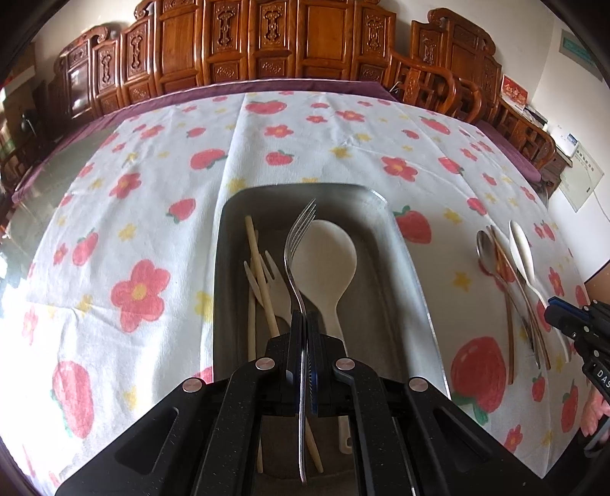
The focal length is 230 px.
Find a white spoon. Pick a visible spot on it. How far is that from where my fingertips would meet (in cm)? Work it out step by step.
Where the fingertips would meet: pixel (304, 320), depth ≈ 13.1 cm
White spoon: pixel (325, 259), depth ≈ 16.9 cm
Forward = object depth - fingertip depth = 16.9 - 13.1 = 3.8 cm
Right of the fingertips ≈ 1.5 cm
Down from the fingertips ≈ -3.5 cm
Straight-line distance = √(forward² + right² + down²) = √(3.8² + 1.5² + (-3.5)²) = 5.4 cm
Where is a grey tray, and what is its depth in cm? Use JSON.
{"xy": [382, 310], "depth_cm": 17.8}
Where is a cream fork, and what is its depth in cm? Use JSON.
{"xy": [278, 290], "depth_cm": 17.3}
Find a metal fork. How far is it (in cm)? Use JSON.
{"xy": [299, 228], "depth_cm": 16.4}
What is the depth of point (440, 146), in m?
0.352
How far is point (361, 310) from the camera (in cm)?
17.7
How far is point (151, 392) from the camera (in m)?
0.128
